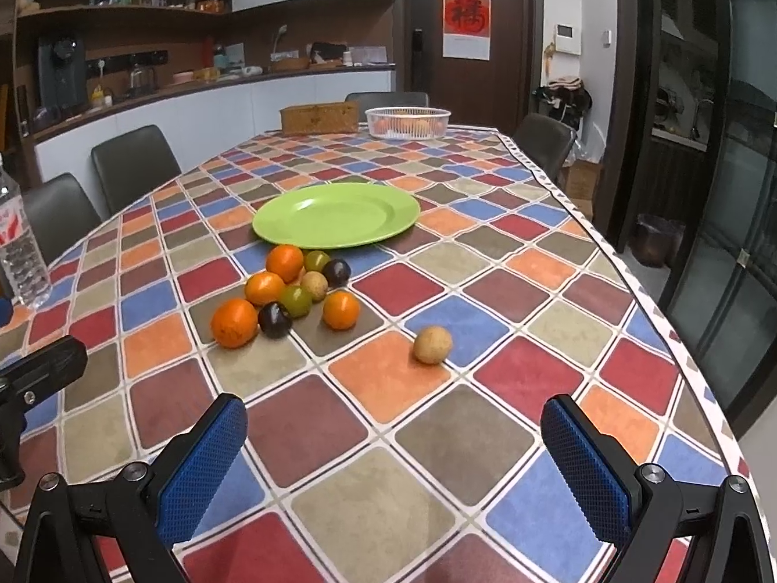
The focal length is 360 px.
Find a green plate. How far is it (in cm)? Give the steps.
Pixel: (339, 214)
Endpoints: (252, 224), (419, 207)
Size in pixels = √((419 − 252)² + (224 − 207)²) = 168 px
Real size ≈ 21.8 cm
Distance = focal length × real size / size in pixels = 360 × 21.8 / 168 = 46.7 cm
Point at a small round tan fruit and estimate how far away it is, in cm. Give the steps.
Pixel: (433, 346)
Endpoints: (413, 345), (453, 345)
Size in pixels = 453 − 413 = 40 px
Real size ≈ 2.8 cm
Distance = focal length × real size / size in pixels = 360 × 2.8 / 40 = 25.2 cm
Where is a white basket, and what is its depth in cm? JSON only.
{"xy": [394, 122], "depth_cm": 94.9}
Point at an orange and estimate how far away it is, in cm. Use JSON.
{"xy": [236, 317], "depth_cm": 25.5}
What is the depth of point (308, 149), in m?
0.88
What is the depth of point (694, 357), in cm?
104.9
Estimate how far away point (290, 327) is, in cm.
28.2
